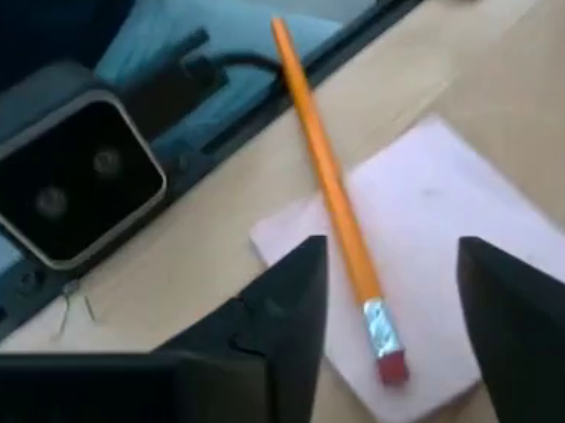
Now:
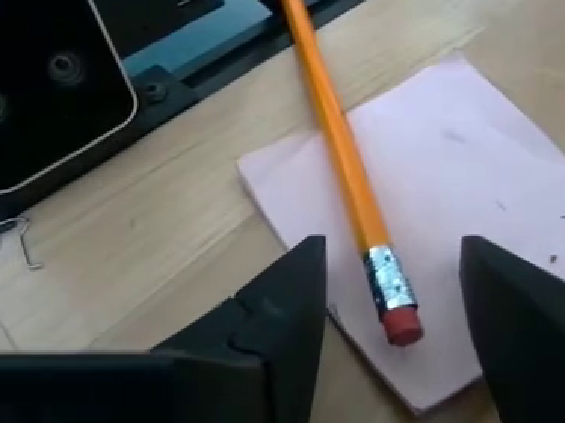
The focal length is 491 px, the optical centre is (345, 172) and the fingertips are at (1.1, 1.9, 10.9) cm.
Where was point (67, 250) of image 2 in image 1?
[121, 306]
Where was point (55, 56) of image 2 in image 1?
[97, 153]
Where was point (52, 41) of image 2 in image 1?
[95, 144]
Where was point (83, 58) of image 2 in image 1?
[119, 151]
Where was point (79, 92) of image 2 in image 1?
[118, 178]
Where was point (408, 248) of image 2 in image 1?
[396, 300]
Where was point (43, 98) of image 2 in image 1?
[91, 186]
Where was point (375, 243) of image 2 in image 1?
[368, 298]
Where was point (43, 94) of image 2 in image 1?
[91, 183]
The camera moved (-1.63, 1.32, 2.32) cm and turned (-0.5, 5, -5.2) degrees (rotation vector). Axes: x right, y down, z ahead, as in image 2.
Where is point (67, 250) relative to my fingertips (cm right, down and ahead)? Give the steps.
Match in image 1: (121, 306)
Lens distortion: small
With the camera's turn undone = (121, 306) rotated by (0.5, -5, 5.2) degrees = (56, 284)
Disparity in y = 284 - 250 = 34 px
Pixels from centre = 284 - 172 = 112 px
Depth = (focal length · move down - pixels from centre · move ahead) / disparity = (491 · 1.32 - 112 · 2.32) / 34 = (648.12 - 259.84) / 34 = 388.28 / 34 = 11.4 cm
Right of the camera = (x - centre x) · depth / focal length = (67 - 345) · 11.4 / 491 = -6.5 cm
Down from the camera = (y - centre y) · depth / focal length = (250 - 172) · 11.4 / 491 = 1.8 cm
From the fingertips = (right, down, depth) - fingertips = (-6.5, 1.8, 11.4) - (1.1, 1.9, 10.9) = (-7.6, -0.1, 0.5) cm
Between the fingers? no
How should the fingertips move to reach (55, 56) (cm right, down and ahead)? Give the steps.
Match in image 1: (97, 153)
Lens distortion: small
With the camera's turn undone = (97, 153) rotated by (0.5, -5, 5.2) degrees = (44, 122)
Disparity in y = 122 - 56 = 66 px
Pixels from centre = 122 - 172 = -50 px
Depth = (focal length · move down - pixels from centre · move ahead) / disparity = (491 · 1.32 - (-50) · 2.32) / 66 = (648.12 - (-116)) / 66 = 764.12 / 66 = 11.6 cm
Right of the camera = (x - centre x) · depth / focal length = (55 - 345) · 11.6 / 491 = -6.9 cm
Down from the camera = (y - centre y) · depth / focal length = (56 - 172) · 11.6 / 491 = -2.7 cm
From the fingertips = (right, down, depth) - fingertips = (-6.9, -2.7, 11.6) - (1.1, 1.9, 10.9) = (-8.0, -4.6, 0.7) cm
Between the fingers? no
